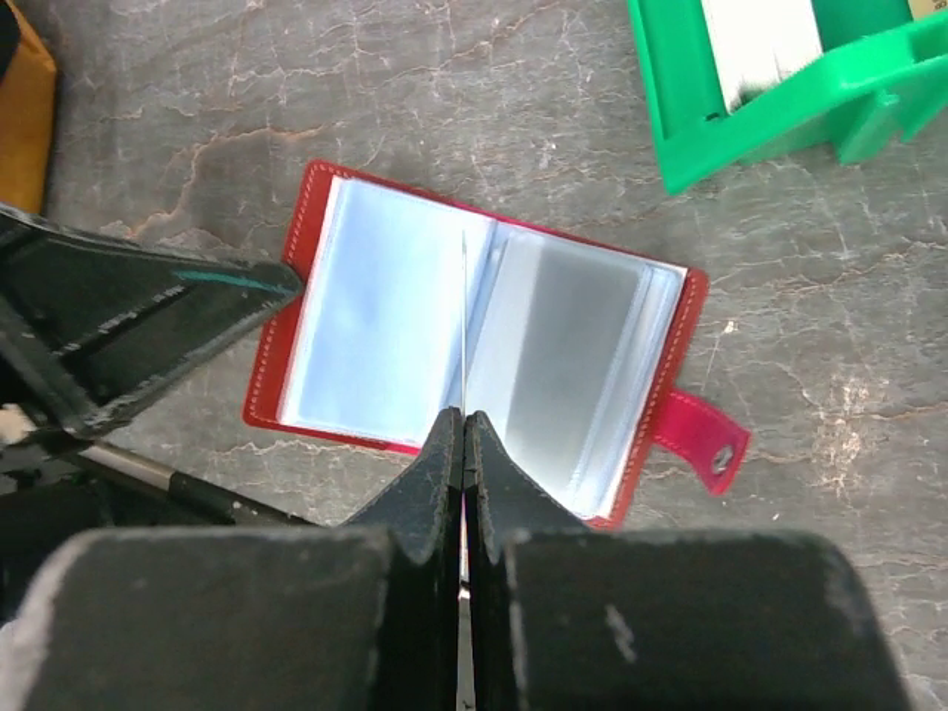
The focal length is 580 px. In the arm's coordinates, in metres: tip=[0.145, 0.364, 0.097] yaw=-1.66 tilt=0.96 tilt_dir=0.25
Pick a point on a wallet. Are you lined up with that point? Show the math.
Wallet: pixel (439, 304)
Going straight down, the gripper lands at: (546, 404)
Offset right in the image ≈ -0.035 m
Offset up in the image ≈ 0.037 m
Image right, in the arm's axes = (cos(yaw), sin(yaw)) = (cos(-1.66), sin(-1.66)) = (-0.089, -0.996)
Image up, in the arm's axes = (-sin(yaw), cos(yaw)) = (0.996, -0.089)
Move = offset right × image right + offset up × image up = -0.035 × (-0.089, -0.996) + 0.037 × (0.996, -0.089) = (0.040, 0.032) m
New position = tip + move = (0.145, 0.364) + (0.040, 0.032) = (0.185, 0.396) m
Distance to move = √(0.040² + 0.032²) = 0.051 m
Lined up (within 0.02 m)? 0.051 ≥ 0.02, so no
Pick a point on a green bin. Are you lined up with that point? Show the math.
Green bin: pixel (877, 85)
Going straight down, the gripper lands at: (546, 404)
Offset right in the image ≈ 0.092 m
Offset up in the image ≈ 0.073 m
Image right, in the arm's axes = (cos(yaw), sin(yaw)) = (cos(-1.66), sin(-1.66)) = (-0.089, -0.996)
Image up, in the arm's axes = (-sin(yaw), cos(yaw)) = (0.996, -0.089)
Move = offset right × image right + offset up × image up = 0.092 × (-0.089, -0.996) + 0.073 × (0.996, -0.089) = (0.065, -0.098) m
New position = tip + move = (0.145, 0.364) + (0.065, -0.098) = (0.210, 0.266) m
Distance to move = √(0.065² + (-0.098)²) = 0.118 m
Lined up (within 0.02 m)? 0.118 ≥ 0.02, so no
